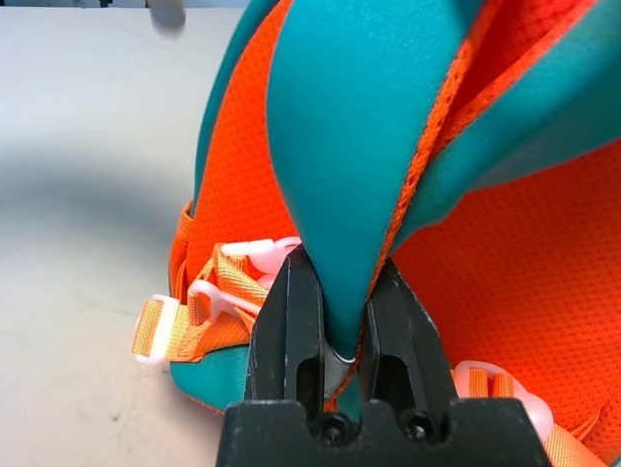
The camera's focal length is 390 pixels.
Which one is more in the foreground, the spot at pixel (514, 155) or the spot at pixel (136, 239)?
the spot at pixel (514, 155)
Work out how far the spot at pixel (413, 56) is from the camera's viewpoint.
approximately 0.073 metres
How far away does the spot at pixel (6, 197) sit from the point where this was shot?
approximately 0.299 metres
